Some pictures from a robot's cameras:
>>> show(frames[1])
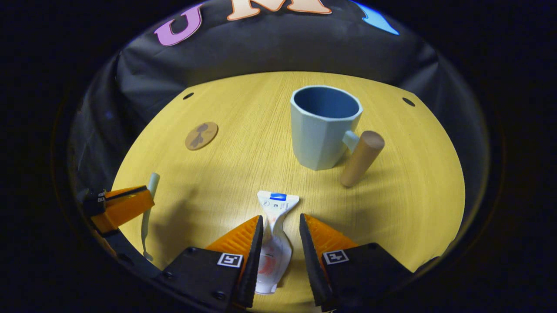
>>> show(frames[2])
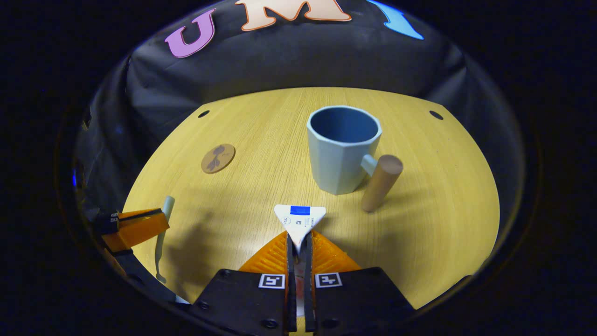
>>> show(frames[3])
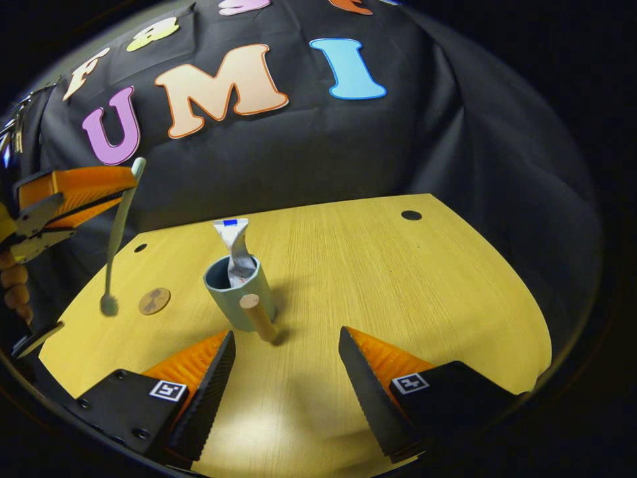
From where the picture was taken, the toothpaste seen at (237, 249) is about 245 millimeters away.
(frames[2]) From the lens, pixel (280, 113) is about 360 millimeters away.
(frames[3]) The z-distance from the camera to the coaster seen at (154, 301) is 322 millimeters.
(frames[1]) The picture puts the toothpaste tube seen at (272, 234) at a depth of 144 millimeters.
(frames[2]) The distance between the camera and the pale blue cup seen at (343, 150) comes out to 131 millimeters.
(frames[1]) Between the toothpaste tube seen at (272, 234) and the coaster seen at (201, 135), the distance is 263 millimeters.
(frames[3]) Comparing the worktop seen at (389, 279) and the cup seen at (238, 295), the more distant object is the worktop.
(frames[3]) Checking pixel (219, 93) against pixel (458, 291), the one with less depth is pixel (458, 291).
